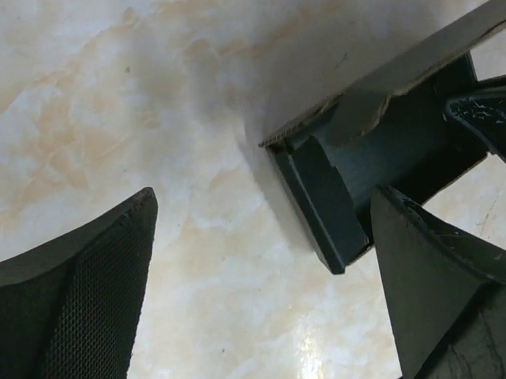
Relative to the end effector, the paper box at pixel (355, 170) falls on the right.
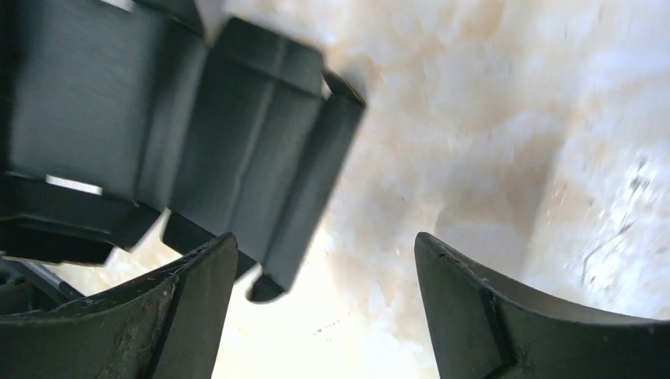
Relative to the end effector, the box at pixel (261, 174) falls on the left.
